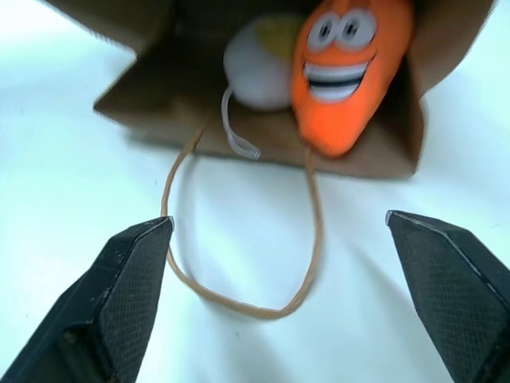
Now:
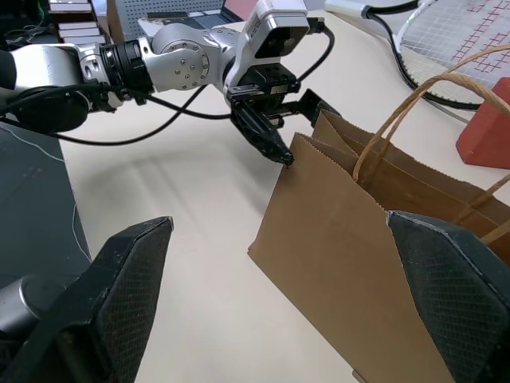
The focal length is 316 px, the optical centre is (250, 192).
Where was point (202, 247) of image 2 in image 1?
hidden
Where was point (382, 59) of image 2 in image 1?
out of view
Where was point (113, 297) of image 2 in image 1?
on the gripper
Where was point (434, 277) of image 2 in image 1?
on the gripper
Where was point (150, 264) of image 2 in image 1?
on the gripper
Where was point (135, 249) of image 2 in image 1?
on the gripper
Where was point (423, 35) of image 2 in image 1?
out of view
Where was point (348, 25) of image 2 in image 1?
out of view
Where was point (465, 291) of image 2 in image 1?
on the gripper
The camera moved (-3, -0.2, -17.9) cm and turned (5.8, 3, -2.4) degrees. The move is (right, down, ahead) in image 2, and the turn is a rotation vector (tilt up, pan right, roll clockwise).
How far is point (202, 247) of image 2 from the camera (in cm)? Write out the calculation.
In image 1: hidden, so can't triangulate
Depth ≈ 34.3 cm
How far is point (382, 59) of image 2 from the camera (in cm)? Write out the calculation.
In image 1: out of view, so can't triangulate
Depth ≈ 69.8 cm
